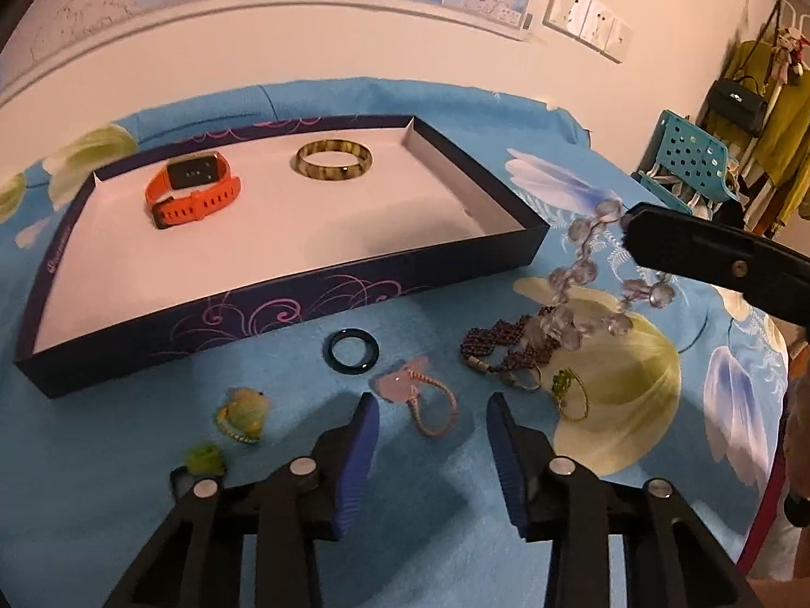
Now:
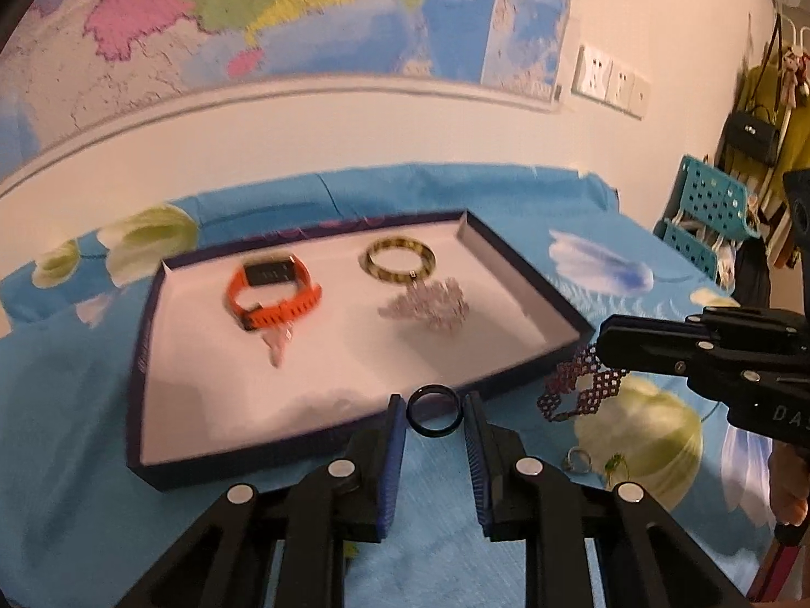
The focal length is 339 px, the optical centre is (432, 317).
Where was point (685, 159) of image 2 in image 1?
[665, 114]
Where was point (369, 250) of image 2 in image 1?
[302, 150]
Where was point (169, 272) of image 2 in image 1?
[99, 183]
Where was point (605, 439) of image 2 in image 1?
[558, 354]
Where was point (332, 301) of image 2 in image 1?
[253, 198]
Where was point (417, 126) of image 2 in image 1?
[371, 40]
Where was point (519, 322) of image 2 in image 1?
[461, 222]
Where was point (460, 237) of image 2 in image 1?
[405, 144]
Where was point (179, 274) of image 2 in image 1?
[108, 184]
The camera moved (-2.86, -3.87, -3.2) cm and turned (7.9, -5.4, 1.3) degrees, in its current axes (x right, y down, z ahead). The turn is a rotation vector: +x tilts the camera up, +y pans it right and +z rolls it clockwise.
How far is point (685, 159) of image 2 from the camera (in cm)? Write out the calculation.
Same point in image 1: (665, 114)
Lens distortion: too large to triangulate
Estimated depth ~ 69.2 cm
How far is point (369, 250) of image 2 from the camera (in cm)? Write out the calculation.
Same point in image 1: (302, 150)
Lens distortion: too large to triangulate
Estimated depth ~ 28.7 cm
